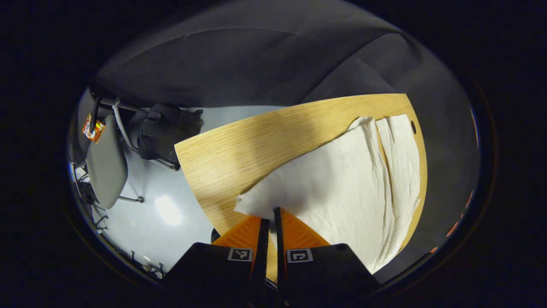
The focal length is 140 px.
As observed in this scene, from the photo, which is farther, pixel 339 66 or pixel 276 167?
pixel 339 66

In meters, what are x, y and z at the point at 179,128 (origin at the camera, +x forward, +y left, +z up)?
(0.632, 0.532, 0.192)

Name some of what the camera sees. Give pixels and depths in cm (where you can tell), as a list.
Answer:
- grey chair (107, 162)
- table (239, 149): 15.1 cm
- pale floor (166, 209): 76.0 cm
- dark bag (164, 130): 53.0 cm

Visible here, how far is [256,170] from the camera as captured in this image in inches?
6.11

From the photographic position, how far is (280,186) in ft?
0.51

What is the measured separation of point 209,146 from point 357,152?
212 mm

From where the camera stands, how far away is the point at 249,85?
0.60m

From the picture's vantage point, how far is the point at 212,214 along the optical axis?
0.459 ft

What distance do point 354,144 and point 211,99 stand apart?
81.8 centimetres

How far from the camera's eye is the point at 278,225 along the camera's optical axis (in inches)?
4.28

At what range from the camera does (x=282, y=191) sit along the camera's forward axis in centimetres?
15.4

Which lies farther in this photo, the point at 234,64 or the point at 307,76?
the point at 307,76

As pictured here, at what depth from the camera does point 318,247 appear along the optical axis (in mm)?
66

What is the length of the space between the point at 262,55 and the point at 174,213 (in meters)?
1.24

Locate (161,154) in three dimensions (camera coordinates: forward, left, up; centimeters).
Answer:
(59.4, 64.3, 2.6)

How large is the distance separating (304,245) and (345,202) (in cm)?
13.6

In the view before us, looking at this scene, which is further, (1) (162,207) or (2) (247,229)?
(1) (162,207)

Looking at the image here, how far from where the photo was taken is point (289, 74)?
0.51 m
